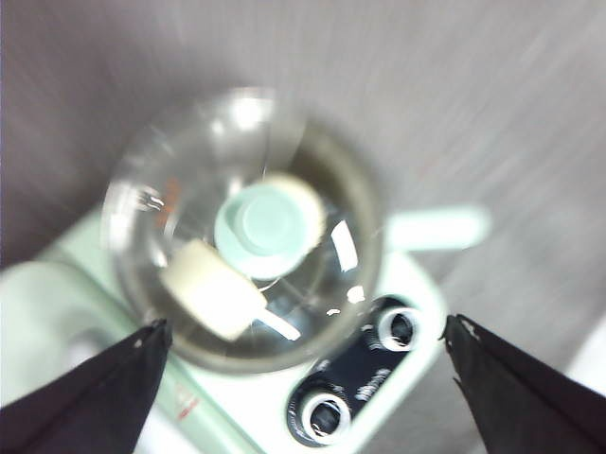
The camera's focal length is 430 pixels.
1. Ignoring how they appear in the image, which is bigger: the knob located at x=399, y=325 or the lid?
The lid.
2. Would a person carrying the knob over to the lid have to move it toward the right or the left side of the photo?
Left.
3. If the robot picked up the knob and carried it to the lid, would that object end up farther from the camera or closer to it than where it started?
Closer.
